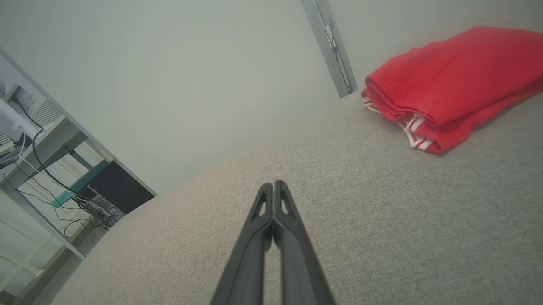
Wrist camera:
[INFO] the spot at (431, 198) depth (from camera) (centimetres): 19
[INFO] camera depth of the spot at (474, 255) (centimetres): 15
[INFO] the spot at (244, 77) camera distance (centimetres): 72
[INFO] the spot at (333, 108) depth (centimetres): 44
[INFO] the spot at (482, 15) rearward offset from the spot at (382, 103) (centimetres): 29
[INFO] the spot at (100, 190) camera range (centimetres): 134
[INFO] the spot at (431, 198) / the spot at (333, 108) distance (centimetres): 29
